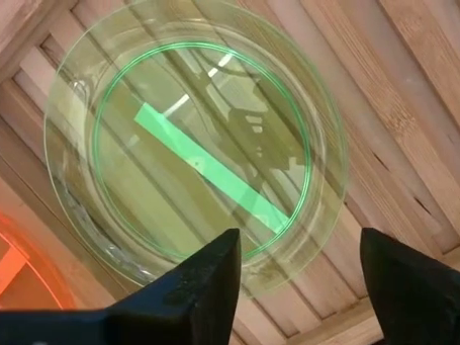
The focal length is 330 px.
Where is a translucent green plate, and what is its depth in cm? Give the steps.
Pixel: (195, 161)
Edges: (45, 129), (346, 159)
Apparent span = sqrt((346 - 45)**2 + (159 - 129)**2) = 302 px
Real span ~ 15.4 cm
Distance = focal length * real span / apparent span = 330 * 15.4 / 302 = 16.8 cm
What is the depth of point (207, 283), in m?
0.067
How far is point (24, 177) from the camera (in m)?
0.172
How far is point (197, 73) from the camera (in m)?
0.148
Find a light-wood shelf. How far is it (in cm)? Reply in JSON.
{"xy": [438, 132], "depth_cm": 14.5}
